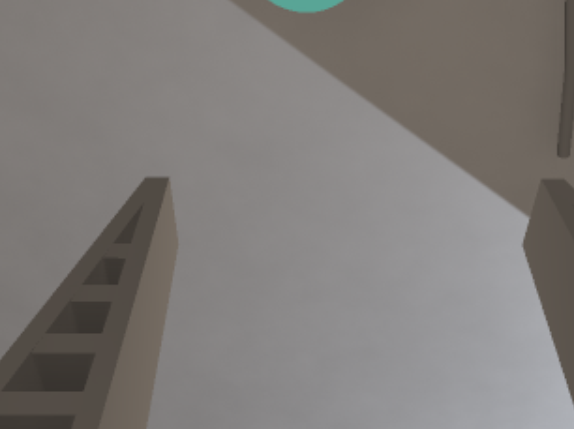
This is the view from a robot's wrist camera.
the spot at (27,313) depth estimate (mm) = 478
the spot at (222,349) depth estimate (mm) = 483
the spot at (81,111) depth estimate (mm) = 358
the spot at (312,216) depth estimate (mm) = 391
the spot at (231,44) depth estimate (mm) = 321
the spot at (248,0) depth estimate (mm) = 305
